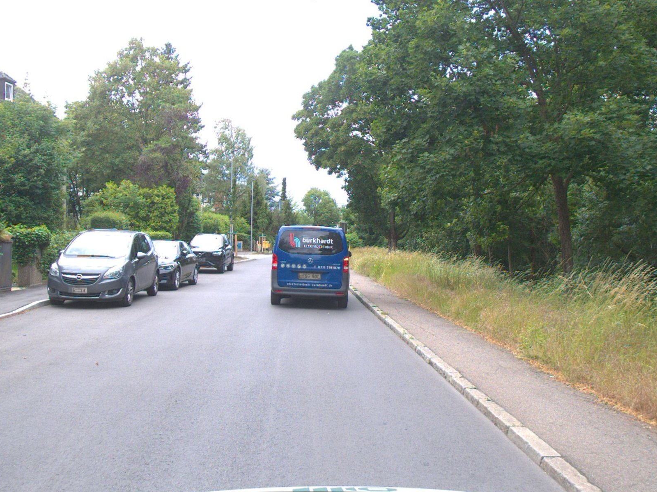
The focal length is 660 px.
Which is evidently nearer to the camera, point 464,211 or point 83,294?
point 83,294

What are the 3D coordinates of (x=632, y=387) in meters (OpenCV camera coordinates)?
(2.91, 1.30, 6.45)

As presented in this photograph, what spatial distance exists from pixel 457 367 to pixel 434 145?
1041cm

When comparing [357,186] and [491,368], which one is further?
[357,186]

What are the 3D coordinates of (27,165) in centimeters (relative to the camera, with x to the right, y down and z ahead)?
(-1081, -277, 2351)

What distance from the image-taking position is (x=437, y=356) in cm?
868

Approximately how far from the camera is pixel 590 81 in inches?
680

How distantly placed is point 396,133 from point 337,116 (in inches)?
1442

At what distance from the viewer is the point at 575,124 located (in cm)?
1427

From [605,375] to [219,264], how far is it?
78.7 feet

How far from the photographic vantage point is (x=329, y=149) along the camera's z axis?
5595 centimetres

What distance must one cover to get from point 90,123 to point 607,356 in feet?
142

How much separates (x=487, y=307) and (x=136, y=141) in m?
37.5

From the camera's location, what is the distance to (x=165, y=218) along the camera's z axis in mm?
42048

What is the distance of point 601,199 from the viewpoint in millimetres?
18845

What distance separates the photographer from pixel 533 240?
40196 mm

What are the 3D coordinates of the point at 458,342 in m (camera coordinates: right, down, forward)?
(1.97, 1.40, 10.11)

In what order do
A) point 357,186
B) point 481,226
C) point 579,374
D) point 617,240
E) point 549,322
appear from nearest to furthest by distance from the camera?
point 579,374
point 549,322
point 481,226
point 617,240
point 357,186

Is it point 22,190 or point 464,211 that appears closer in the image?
point 464,211

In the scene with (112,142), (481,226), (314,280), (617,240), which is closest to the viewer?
(314,280)

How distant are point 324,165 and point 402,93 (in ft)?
122

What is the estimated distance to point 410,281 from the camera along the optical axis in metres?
18.7

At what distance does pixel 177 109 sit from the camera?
45.1m
